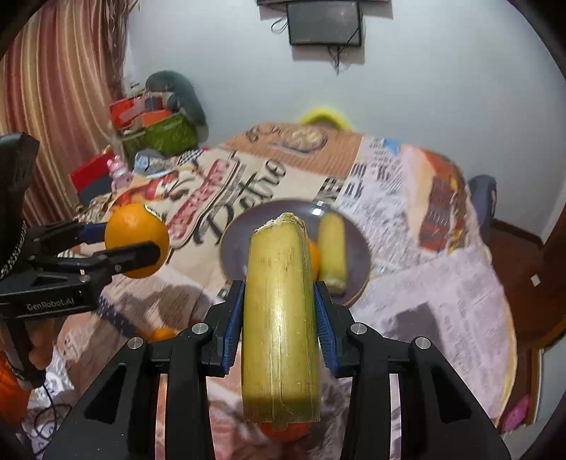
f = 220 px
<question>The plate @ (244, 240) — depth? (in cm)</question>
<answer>About 29.5 cm from the camera.</answer>
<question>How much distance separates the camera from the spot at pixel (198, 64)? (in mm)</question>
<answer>That's 1139 mm.</answer>
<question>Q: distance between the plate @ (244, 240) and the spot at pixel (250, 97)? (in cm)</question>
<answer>About 130.7 cm.</answer>
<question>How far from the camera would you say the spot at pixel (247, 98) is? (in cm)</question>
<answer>Maybe 124.5 cm.</answer>
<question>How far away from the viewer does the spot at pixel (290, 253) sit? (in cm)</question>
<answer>11.3 cm or so.</answer>
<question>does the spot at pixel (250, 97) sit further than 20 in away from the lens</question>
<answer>yep</answer>
